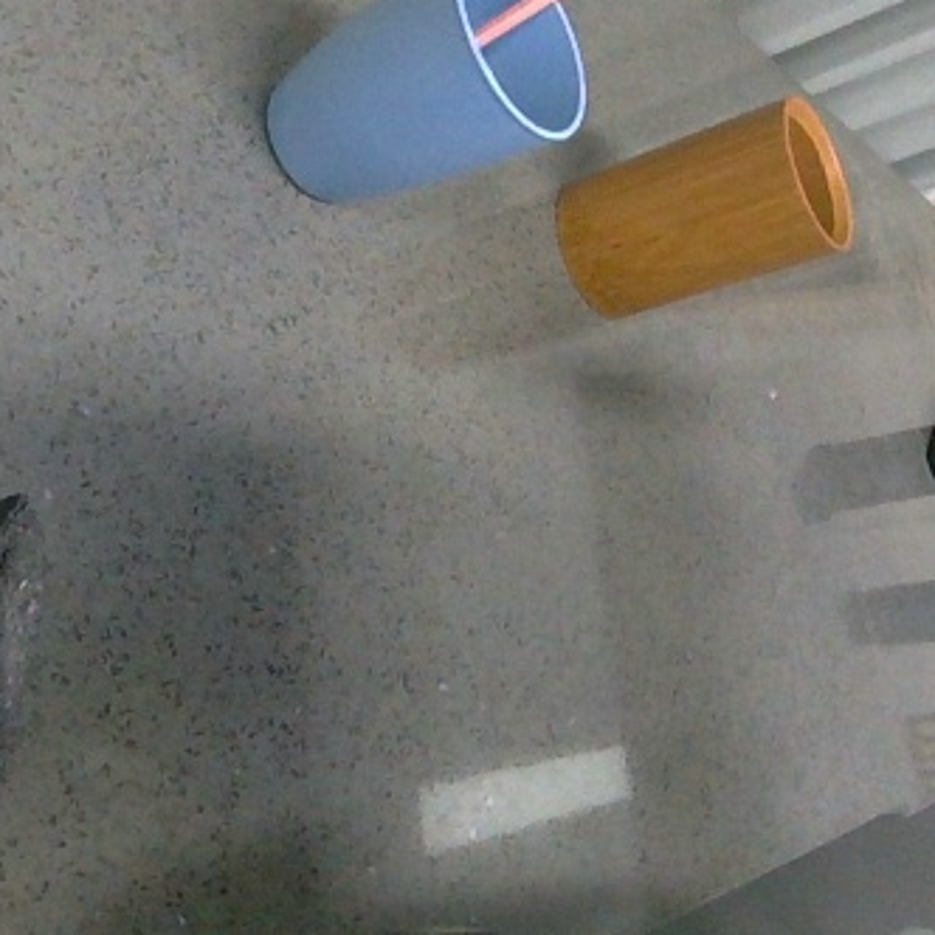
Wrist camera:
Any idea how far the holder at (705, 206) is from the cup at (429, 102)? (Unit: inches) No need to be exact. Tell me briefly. Around 9 inches, point to point.
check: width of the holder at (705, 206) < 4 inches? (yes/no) Yes.
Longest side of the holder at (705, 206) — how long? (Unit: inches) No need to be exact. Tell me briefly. Around 6 inches long.
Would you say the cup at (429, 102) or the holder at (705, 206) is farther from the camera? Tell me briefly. Farther: the holder
